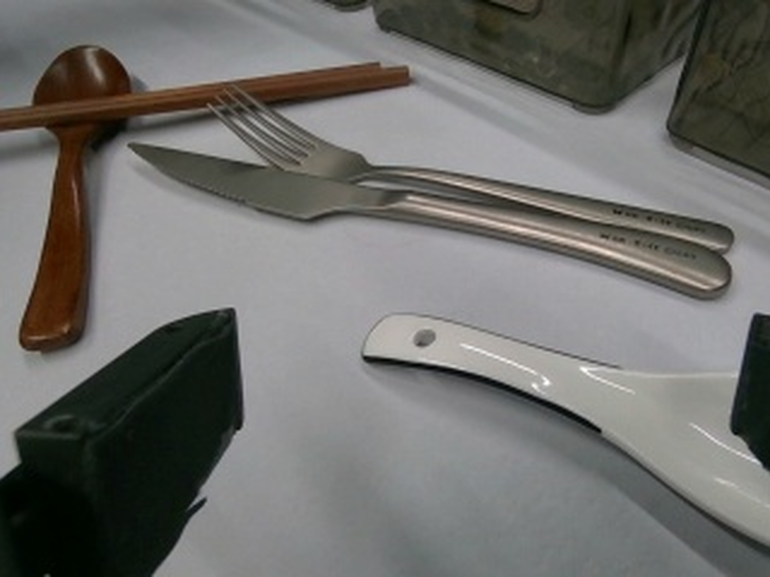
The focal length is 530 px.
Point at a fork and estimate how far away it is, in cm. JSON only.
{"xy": [292, 150], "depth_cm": 21.2}
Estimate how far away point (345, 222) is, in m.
0.186
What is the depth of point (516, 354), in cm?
14.0
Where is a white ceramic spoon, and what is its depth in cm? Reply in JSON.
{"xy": [658, 414], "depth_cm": 12.8}
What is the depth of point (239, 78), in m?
0.263
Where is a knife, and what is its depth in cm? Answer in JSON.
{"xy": [667, 260], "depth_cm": 15.8}
